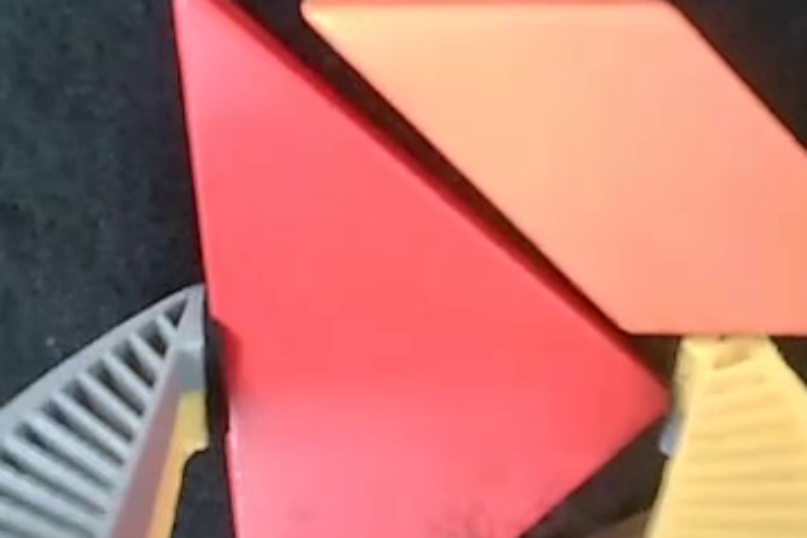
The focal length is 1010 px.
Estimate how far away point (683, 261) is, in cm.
10.3
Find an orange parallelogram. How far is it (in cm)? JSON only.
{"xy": [632, 154], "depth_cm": 9.9}
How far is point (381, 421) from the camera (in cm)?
10.6
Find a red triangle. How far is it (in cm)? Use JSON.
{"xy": [365, 399], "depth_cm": 10.5}
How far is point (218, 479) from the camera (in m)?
0.116
